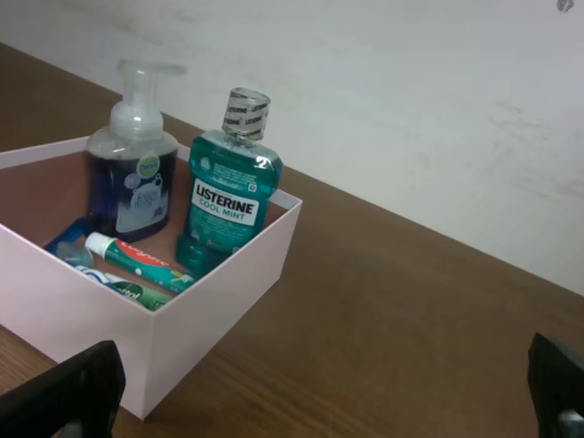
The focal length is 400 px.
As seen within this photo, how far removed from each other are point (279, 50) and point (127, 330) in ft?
1.70

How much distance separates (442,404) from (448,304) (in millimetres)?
151

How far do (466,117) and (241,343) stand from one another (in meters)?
0.43

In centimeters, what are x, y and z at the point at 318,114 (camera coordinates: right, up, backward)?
(4.2, 16.5, -62.6)

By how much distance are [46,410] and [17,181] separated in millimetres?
312

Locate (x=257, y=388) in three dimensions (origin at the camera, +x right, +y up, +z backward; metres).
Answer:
(-0.025, -0.124, -0.289)

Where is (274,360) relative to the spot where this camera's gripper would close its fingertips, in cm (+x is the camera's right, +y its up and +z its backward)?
(-1.8, -7.8, -22.0)

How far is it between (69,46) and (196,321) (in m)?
0.77

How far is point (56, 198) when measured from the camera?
0.36 m

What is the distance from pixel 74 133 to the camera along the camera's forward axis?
0.58 m

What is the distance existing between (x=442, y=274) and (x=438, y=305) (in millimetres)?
72

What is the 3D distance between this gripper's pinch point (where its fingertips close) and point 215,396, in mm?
210

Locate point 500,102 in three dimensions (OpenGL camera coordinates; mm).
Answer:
(280, 156, -513)

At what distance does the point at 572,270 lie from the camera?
0.55m

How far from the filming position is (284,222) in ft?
1.10

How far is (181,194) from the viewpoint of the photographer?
0.41 m

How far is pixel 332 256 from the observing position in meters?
0.47

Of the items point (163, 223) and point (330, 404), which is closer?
point (330, 404)

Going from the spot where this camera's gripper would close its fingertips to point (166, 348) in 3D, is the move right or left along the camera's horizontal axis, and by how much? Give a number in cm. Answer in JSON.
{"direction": "left", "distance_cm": 7.8}

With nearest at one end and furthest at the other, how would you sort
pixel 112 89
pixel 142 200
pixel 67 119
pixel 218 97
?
pixel 142 200
pixel 67 119
pixel 218 97
pixel 112 89

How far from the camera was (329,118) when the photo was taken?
0.62m

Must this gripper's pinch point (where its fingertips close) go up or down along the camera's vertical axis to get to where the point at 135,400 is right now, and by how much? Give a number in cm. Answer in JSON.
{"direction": "down", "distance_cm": 7.5}

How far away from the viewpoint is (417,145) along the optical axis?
0.58m

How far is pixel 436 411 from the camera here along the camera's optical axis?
0.31m

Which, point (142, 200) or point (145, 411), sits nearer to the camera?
point (145, 411)

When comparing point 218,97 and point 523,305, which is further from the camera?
point 218,97

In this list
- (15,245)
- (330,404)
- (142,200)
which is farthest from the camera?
(142,200)
